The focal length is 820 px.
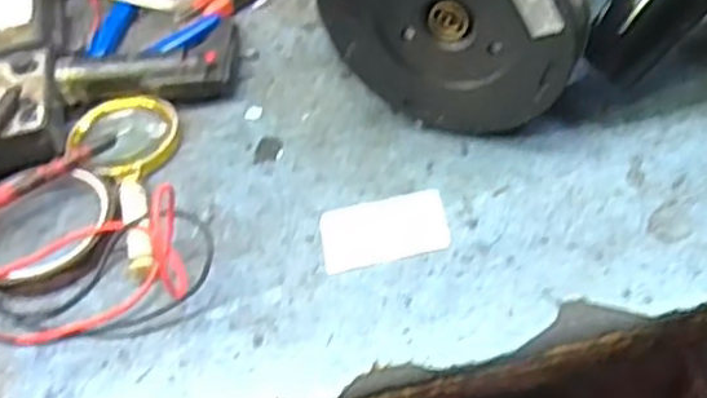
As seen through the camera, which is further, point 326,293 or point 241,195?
point 241,195

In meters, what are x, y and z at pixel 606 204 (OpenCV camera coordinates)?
(0.153, 0.003, 0.474)

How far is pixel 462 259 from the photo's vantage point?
0.469 meters

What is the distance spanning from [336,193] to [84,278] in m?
0.153

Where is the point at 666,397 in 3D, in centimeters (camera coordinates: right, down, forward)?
(36.4, 23.1, 89.7)

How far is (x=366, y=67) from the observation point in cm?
52.0

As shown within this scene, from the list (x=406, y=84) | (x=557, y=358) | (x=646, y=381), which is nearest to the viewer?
(x=557, y=358)

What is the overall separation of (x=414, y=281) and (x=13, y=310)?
0.757 ft

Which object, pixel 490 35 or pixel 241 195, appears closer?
pixel 490 35

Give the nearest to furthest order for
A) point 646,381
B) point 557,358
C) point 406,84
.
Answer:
point 557,358
point 406,84
point 646,381

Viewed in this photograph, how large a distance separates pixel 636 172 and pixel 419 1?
0.167 m

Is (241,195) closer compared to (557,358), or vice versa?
(557,358)

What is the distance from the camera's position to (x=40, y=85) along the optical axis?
0.577 meters

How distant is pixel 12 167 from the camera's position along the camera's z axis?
553 mm

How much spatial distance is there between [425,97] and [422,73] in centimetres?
1.8

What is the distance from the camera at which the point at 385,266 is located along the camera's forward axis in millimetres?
476

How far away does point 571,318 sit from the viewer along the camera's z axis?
43.1 centimetres

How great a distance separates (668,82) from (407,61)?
18.2 centimetres

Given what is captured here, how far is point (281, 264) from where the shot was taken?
19.39 inches

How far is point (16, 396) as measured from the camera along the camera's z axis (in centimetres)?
47.0

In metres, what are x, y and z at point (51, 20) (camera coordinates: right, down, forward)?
(-0.207, -0.125, 0.629)

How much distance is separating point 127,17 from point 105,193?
18.9 centimetres

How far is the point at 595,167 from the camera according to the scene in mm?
495
